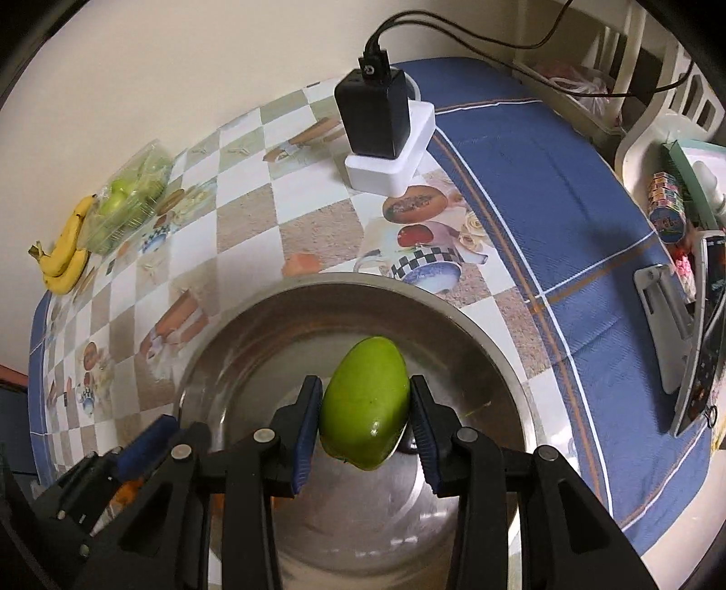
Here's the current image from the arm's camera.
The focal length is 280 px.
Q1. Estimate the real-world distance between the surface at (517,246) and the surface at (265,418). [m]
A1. 0.224 meters

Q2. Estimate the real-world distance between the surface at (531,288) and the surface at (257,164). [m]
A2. 0.295 meters

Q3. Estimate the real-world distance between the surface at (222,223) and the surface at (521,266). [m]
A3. 0.272 meters

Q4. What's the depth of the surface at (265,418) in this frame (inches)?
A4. 7.1 inches

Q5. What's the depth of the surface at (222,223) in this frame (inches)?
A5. 9.7 inches

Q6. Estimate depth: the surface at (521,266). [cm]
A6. 17.9 centimeters

